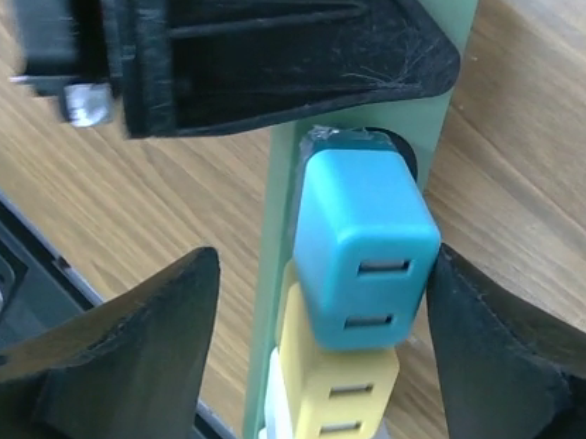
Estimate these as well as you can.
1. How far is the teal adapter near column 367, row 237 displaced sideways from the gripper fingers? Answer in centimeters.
1.1 cm to the right
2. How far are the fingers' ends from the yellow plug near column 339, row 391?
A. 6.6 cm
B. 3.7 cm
B
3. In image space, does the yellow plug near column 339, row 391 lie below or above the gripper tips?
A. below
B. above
A
